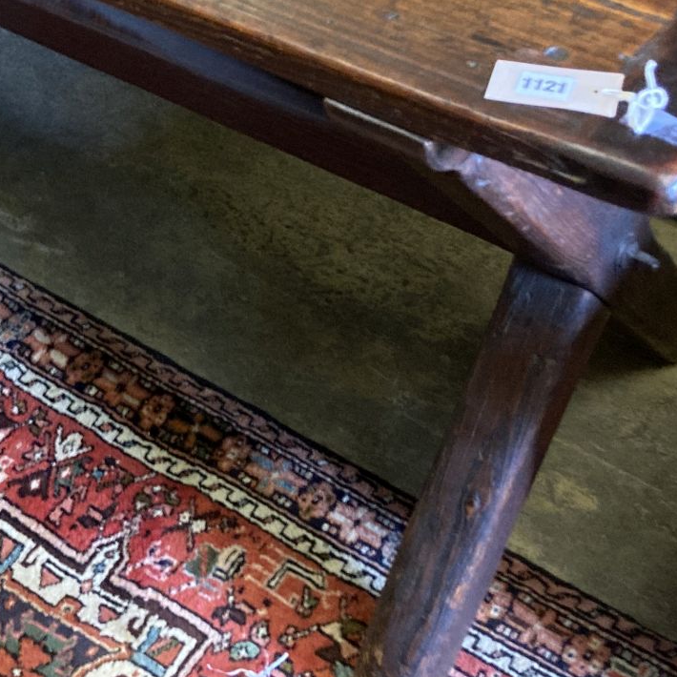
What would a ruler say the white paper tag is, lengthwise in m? 0.1 m.
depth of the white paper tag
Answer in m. 1.5 m.
